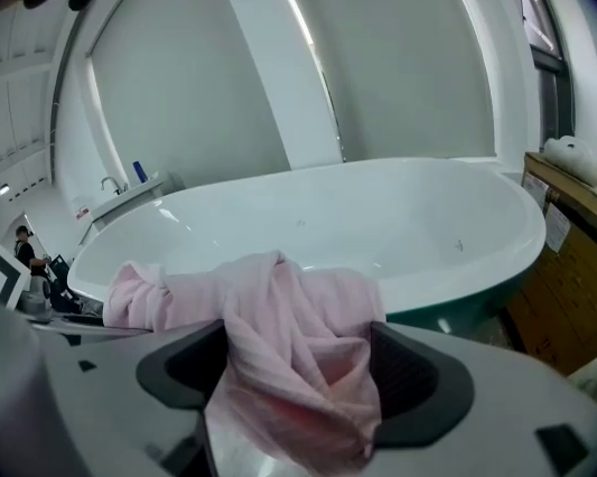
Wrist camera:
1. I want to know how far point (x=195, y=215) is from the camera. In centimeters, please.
76.9 centimeters.
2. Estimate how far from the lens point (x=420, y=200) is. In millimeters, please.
That's 527 millimeters.
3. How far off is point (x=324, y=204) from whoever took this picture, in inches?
Roughly 25.9 inches from the viewpoint.
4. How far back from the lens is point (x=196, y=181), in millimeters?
998 millimeters or so.
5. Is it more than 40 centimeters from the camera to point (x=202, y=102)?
Yes
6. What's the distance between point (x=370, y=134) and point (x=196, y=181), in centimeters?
Just about 105.9 centimeters.
